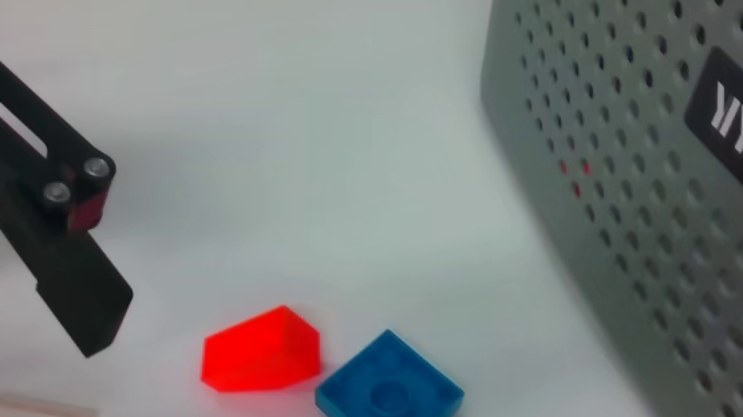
How wide does the red block at x=271, y=350 measure?
0.9 inches.

Not the pixel distance, the real one: how far is the blue block at x=390, y=400 from the red block at x=271, y=350?
a: 1.5 inches
b: 3.0 inches
c: 0.4 inches
d: 0.8 inches
a: 1.5 inches

What is the true length of the red block at x=271, y=350, not its size in pixels?
a: 1.5 inches
b: 1.0 inches
c: 2.1 inches
a: 1.5 inches

Please report the distance between the lens and the red block at x=271, y=350.
a: 9.5 inches
b: 18.3 inches
c: 2.6 inches
d: 4.9 inches
a: 9.5 inches

